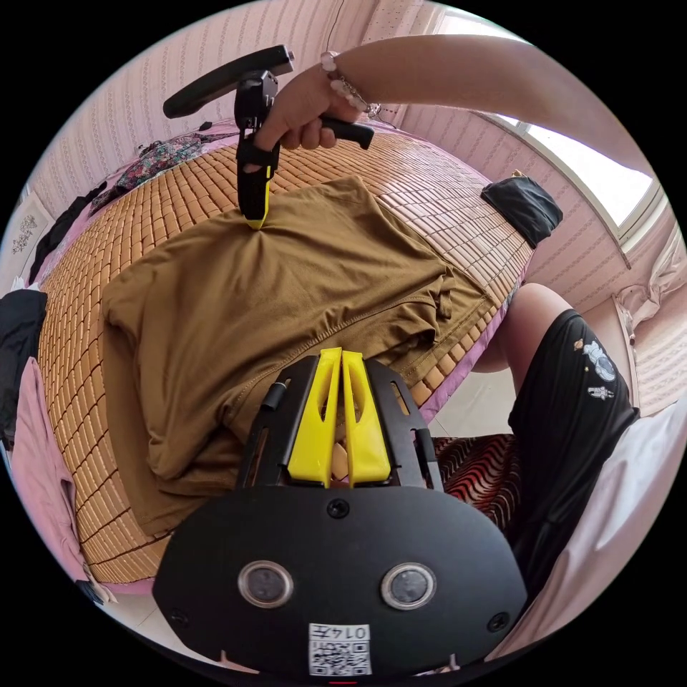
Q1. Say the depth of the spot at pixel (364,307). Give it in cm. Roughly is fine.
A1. 20cm

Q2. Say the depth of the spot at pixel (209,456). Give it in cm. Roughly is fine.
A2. 13cm

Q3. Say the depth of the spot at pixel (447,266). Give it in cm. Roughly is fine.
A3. 25cm

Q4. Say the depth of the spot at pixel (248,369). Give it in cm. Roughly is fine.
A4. 17cm

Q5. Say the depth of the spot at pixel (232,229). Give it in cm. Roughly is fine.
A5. 22cm

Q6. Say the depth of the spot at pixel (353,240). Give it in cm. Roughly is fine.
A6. 24cm

